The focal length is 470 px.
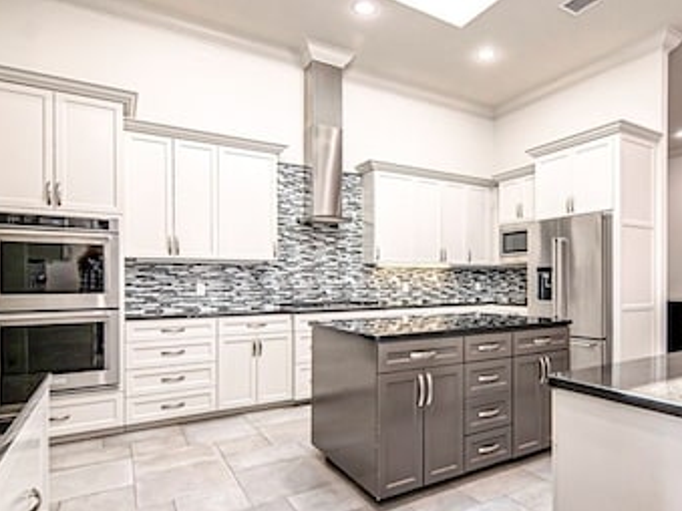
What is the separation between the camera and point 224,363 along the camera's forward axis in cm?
412

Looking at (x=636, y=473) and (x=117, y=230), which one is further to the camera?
(x=117, y=230)

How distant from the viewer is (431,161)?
5.72m

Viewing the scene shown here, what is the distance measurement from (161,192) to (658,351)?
4467 mm

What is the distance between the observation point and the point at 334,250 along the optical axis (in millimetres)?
5113

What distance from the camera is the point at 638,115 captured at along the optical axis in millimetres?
4038

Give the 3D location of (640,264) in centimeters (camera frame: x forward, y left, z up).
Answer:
(373, -264, -8)

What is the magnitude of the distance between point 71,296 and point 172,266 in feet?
3.45

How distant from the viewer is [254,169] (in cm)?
454

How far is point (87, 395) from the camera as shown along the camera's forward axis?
3641 mm

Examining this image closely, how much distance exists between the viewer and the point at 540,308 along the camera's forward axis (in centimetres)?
410

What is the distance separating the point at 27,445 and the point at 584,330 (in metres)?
3.67

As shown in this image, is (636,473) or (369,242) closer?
(636,473)

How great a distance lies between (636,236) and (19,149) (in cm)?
459

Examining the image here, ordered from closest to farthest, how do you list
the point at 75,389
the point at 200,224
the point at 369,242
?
the point at 75,389, the point at 200,224, the point at 369,242

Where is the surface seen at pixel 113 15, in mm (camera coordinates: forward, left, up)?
(4420, 1722, 1890)

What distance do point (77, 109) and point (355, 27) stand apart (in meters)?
2.30

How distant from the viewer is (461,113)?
19.6ft

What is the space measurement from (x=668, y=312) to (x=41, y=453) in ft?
16.3

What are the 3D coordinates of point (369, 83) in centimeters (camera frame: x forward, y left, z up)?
(540, -39, 185)

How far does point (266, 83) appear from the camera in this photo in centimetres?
494

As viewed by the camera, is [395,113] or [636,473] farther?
[395,113]

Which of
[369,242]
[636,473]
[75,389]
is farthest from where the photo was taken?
[369,242]
